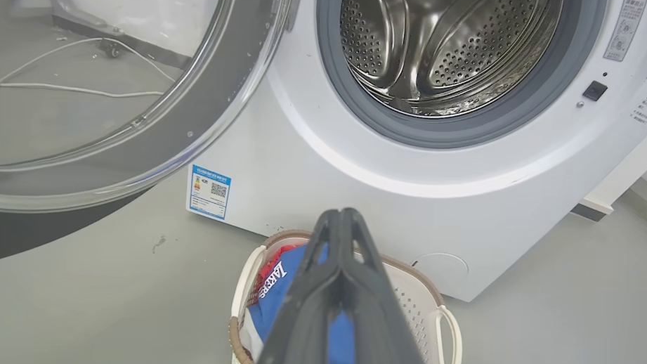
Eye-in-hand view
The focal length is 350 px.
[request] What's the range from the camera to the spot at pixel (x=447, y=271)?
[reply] Looks like 649 millimeters.
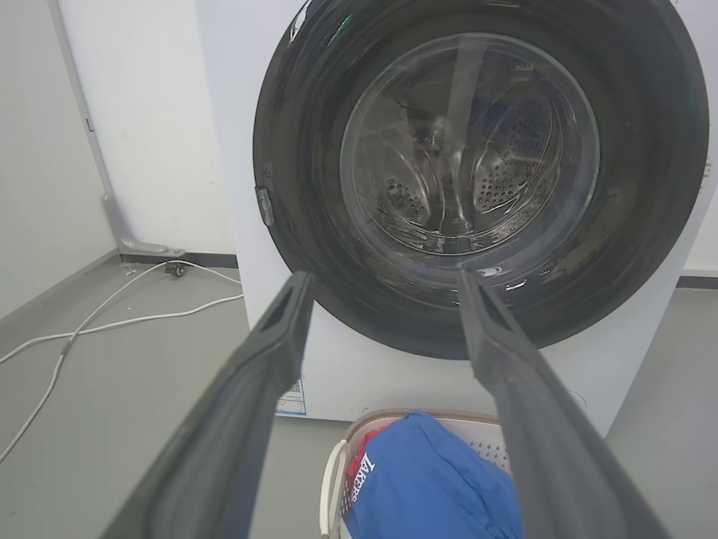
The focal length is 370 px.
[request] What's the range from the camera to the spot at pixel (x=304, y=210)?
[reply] Looks like 453 millimeters.
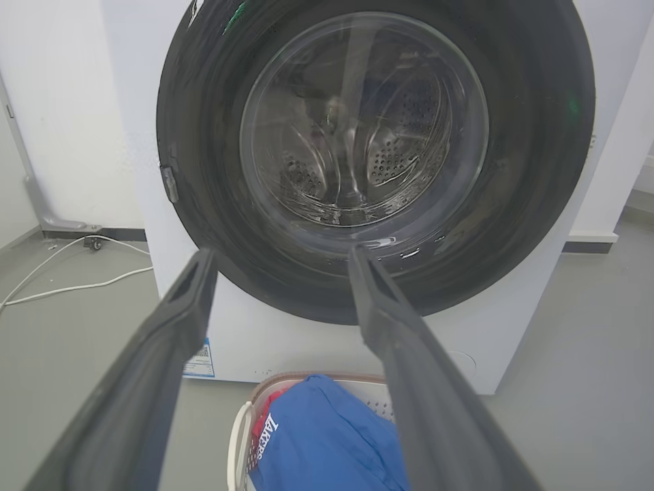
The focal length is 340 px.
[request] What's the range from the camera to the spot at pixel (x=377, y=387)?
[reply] Looks like 539 millimeters.
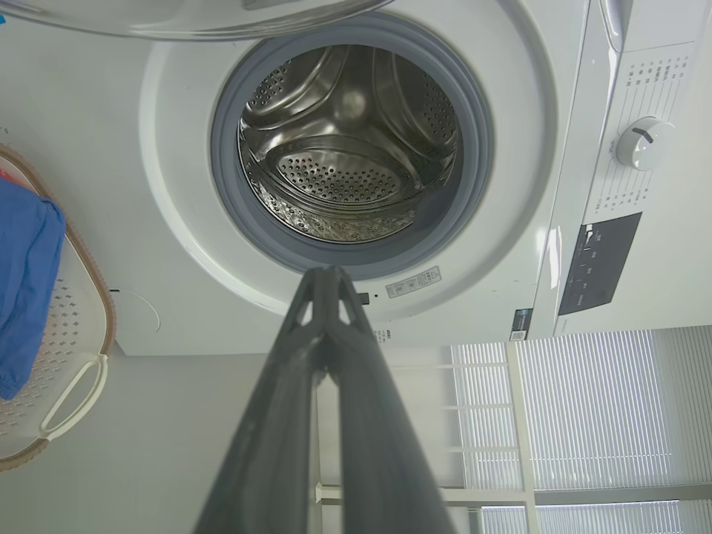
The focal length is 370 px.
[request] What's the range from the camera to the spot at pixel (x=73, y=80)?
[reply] Looks like 375 millimeters.
